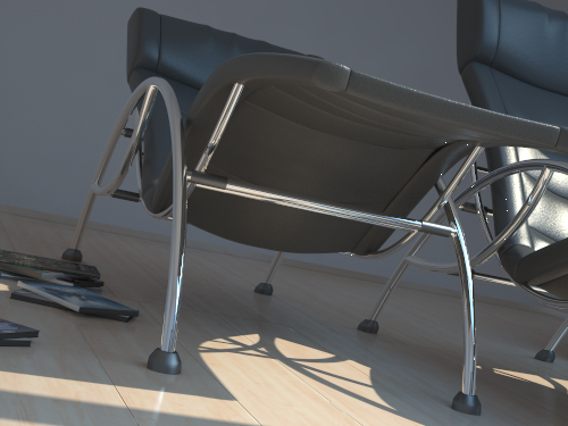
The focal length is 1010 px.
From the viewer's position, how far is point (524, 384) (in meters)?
3.08

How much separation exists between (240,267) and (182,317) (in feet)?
6.59

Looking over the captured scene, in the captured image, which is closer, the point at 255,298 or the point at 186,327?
the point at 186,327

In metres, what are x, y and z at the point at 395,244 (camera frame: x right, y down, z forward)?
(0.32, 0.09, 2.83)

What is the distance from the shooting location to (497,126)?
200cm

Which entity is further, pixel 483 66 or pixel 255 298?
pixel 255 298

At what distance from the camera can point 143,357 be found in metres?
2.29

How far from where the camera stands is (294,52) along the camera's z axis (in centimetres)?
380

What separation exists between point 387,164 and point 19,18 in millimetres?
3094

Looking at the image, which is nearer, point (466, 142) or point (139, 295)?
point (466, 142)

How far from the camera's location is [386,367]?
286 centimetres

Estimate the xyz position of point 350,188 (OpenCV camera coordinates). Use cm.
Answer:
(18, -7, 272)

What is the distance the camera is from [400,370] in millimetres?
2844

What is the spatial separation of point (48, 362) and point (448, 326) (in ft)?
8.41

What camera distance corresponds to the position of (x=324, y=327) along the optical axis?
342 cm

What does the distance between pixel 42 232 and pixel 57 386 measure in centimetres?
288

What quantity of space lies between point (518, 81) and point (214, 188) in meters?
1.31

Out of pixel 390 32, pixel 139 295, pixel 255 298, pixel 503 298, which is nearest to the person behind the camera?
pixel 139 295

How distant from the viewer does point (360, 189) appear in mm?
2737

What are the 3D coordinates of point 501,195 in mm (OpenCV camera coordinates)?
(651, -51, 2982)

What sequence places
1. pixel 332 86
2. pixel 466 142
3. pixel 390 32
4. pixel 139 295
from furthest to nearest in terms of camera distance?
pixel 390 32, pixel 139 295, pixel 466 142, pixel 332 86

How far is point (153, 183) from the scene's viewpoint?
9.59ft

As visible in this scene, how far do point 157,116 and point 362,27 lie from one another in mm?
2755
